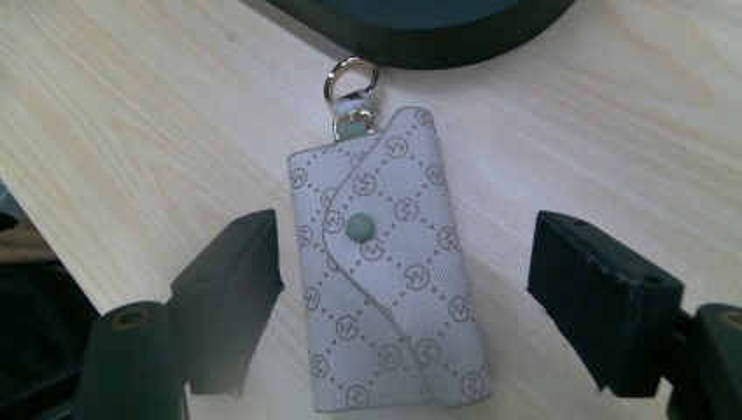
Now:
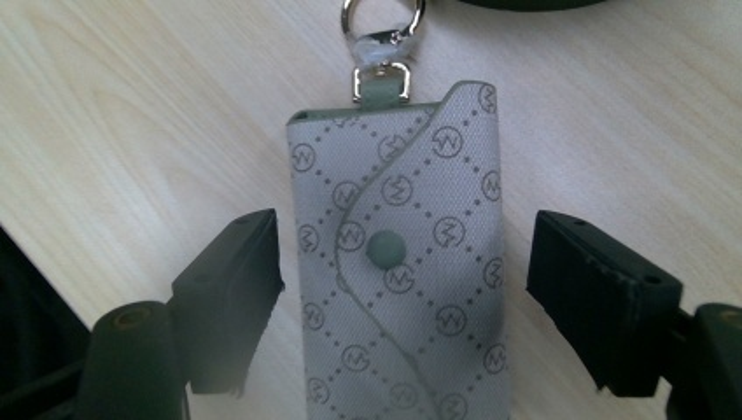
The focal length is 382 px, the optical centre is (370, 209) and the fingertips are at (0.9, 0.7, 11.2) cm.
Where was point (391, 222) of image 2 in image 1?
[362, 207]
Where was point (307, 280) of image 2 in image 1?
[305, 270]
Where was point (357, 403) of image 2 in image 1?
[352, 370]
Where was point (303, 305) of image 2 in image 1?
[304, 292]
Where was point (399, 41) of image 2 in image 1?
[363, 96]
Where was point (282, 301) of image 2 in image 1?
[283, 302]
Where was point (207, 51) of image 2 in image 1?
[232, 127]
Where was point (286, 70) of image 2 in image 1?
[288, 131]
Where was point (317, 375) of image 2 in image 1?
[318, 351]
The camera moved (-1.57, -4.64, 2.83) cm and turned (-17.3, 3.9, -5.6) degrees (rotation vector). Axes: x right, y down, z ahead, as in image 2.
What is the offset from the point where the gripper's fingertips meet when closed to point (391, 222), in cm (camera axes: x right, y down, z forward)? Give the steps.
In image 1: (362, 207)
Lens distortion: small
Corrected for the turn = (362, 207) rotated by (17.3, -3.9, 5.6) degrees = (341, 86)
Disparity in y = 86 - 222 = -136 px
Pixels from centre = 86 - 209 = -123 px
Depth = (focal length · move down - pixels from centre · move ahead) / disparity = (382 · (-4.64) - (-123) · 2.83) / (-136) = (-1772.48 - (-348.09)) / (-136) = -1424.39 / (-136) = 10.5 cm
Right of the camera = (x - centre x) · depth / focal length = (391 - 370) · 10.5 / 382 = 0.6 cm
Down from the camera = (y - centre y) · depth / focal length = (222 - 209) · 10.5 / 382 = 0.4 cm
Offset = (right, down, depth) - fingertips = (0.6, 0.4, 10.5) - (0.9, 0.7, 11.2) = (-0.3, -0.3, -0.7) cm
Between the fingers? yes
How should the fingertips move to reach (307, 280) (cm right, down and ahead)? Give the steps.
In image 1: (305, 270)
Lens distortion: small
Corrected for the turn = (305, 270) rotated by (17.3, -3.9, 5.6) degrees = (278, 146)
Disparity in y = 146 - 280 = -134 px
Pixels from centre = 146 - 209 = -63 px
Depth = (focal length · move down - pixels from centre · move ahead) / disparity = (382 · (-4.64) - (-63) · 2.83) / (-134) = (-1772.48 - (-178.29)) / (-134) = -1594.19 / (-134) = 11.9 cm
Right of the camera = (x - centre x) · depth / focal length = (307 - 370) · 11.9 / 382 = -2.0 cm
Down from the camera = (y - centre y) · depth / focal length = (280 - 209) · 11.9 / 382 = 2.2 cm
Offset = (right, down, depth) - fingertips = (-2.0, 2.2, 11.9) - (0.9, 0.7, 11.2) = (-2.9, 1.5, 0.7) cm
Between the fingers? maybe
